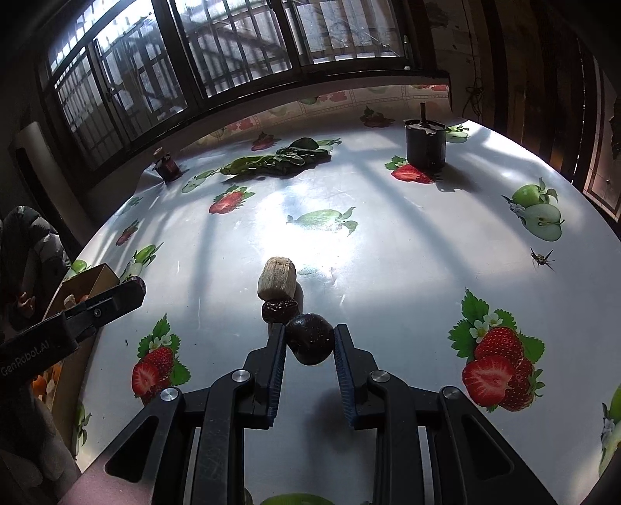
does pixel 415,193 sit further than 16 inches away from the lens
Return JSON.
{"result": false}

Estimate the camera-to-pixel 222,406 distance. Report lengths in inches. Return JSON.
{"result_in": 2.5}

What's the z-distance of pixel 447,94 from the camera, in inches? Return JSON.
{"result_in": 14.8}

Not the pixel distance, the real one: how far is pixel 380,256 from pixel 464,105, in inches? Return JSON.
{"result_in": 53.0}

